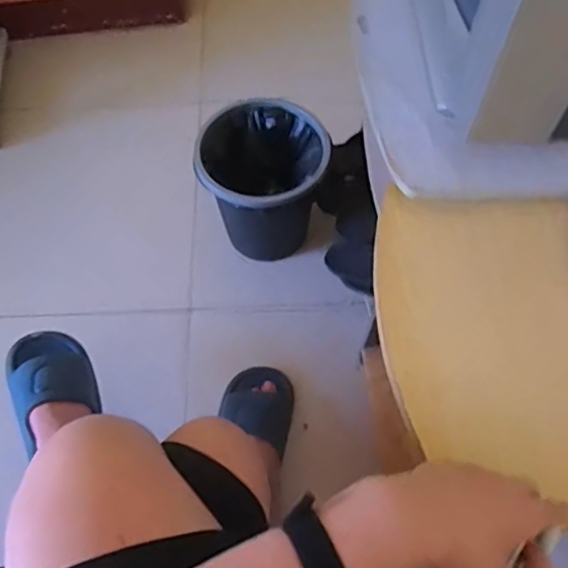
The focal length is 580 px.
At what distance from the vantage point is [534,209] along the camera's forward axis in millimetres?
654

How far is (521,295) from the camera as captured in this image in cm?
62.9

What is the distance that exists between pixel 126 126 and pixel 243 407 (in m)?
0.78

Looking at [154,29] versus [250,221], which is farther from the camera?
[154,29]

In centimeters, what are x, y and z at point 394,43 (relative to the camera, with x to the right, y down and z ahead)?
(14.3, -31.0, 73.7)

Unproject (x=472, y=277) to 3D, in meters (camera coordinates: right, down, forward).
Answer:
(0.208, -0.007, 0.644)

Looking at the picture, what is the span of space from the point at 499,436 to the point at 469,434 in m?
0.03

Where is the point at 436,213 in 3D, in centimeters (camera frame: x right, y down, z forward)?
(17.4, -8.1, 66.2)

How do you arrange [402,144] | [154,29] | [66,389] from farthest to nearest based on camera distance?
1. [154,29]
2. [66,389]
3. [402,144]

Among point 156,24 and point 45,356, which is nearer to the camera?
point 45,356

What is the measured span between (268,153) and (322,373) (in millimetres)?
427

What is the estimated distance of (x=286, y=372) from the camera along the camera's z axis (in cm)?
108.7

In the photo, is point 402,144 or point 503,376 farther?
point 402,144

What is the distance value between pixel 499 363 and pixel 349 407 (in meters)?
0.46

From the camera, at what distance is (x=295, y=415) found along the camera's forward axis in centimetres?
106.7

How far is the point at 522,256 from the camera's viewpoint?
64.0cm

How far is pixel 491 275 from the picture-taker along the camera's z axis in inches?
25.27

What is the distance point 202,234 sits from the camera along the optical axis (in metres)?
1.26

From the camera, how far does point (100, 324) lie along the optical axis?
3.831 ft

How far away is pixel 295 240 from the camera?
1.21 meters

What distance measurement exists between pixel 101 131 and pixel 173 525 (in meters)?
1.18

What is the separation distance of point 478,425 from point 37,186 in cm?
112.9

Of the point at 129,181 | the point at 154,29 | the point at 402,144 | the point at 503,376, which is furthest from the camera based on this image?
the point at 154,29
